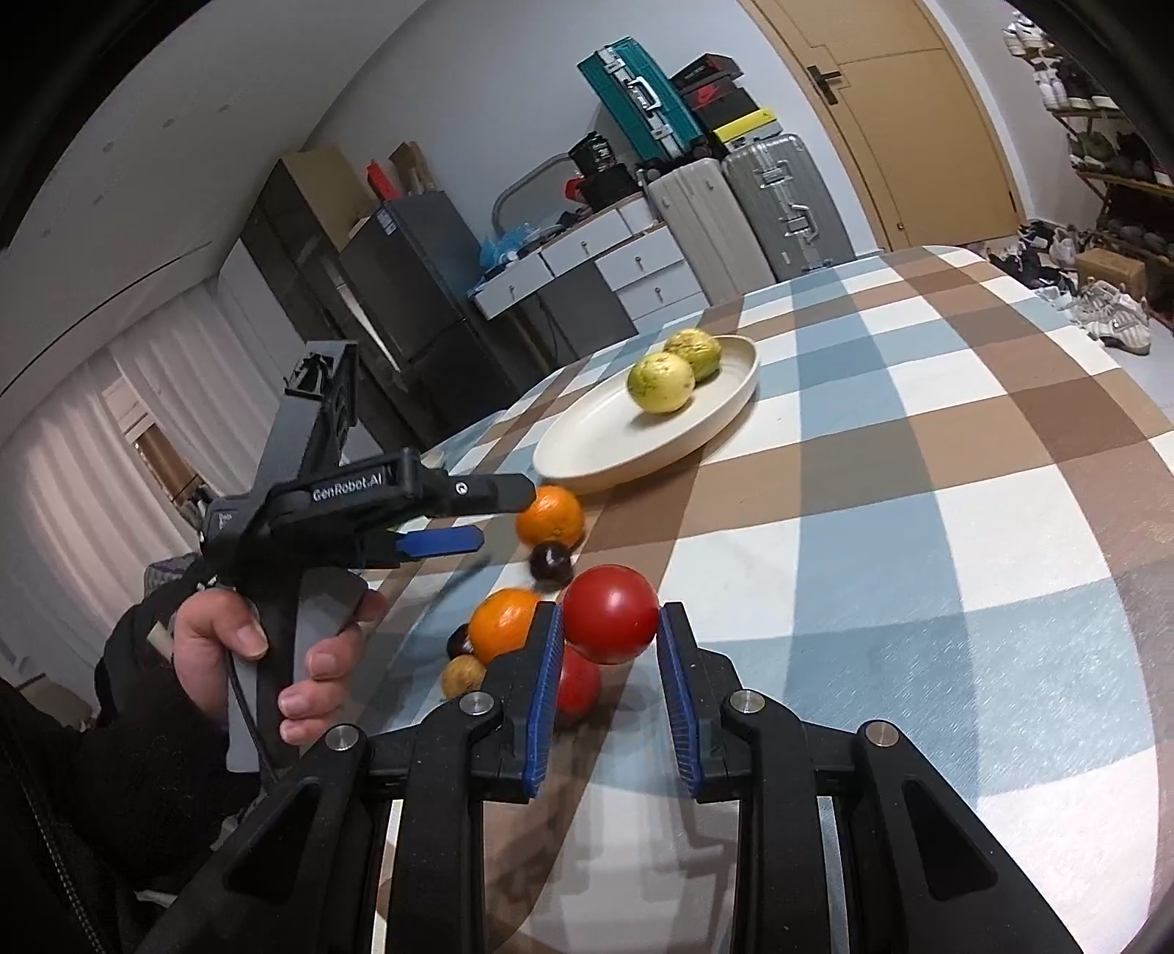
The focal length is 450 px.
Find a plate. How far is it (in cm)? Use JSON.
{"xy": [605, 442], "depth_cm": 37.8}
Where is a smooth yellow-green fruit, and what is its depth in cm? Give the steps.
Location: (662, 382)
Edges: (638, 405), (684, 359)
Span in the image = √((684 − 638)² + (405 − 359)²) = 65 px
Physical span ≈ 5.0 cm
Distance = focal length × physical span ÷ span in the image = 450 × 5.0 ÷ 65 = 34.6 cm
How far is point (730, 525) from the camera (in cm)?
22.0
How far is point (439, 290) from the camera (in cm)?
192.9
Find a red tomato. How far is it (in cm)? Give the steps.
Location: (609, 604)
Edges: (610, 565), (610, 664)
Span in the image = 664 − 565 = 99 px
Physical span ≈ 2.9 cm
Distance = focal length × physical span ÷ span in the image = 450 × 2.9 ÷ 99 = 13.2 cm
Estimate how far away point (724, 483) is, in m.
0.249
